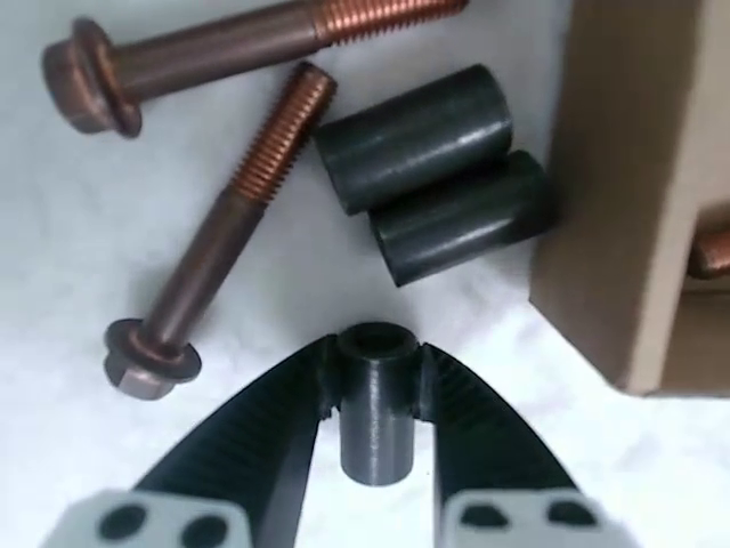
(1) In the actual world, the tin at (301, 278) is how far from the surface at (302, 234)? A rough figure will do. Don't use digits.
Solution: not visible
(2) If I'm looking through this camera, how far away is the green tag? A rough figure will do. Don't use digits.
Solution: not found
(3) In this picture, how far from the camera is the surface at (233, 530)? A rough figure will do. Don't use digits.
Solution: seventy-two millimetres
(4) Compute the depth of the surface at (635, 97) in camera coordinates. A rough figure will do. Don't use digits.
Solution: eighty-six millimetres
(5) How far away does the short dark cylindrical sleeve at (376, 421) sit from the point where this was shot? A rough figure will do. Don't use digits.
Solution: one hundred seventeen millimetres
